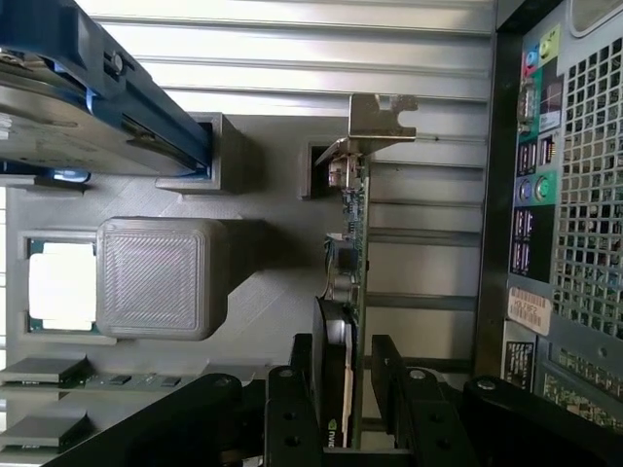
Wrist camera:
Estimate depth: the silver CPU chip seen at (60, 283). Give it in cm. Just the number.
21.5
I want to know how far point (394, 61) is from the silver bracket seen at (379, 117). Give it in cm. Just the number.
14.9
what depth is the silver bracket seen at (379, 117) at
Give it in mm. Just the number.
103
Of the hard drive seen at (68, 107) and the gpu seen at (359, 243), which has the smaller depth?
hard drive
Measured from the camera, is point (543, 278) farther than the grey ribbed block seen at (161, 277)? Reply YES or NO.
YES.
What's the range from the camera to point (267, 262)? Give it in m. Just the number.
0.228
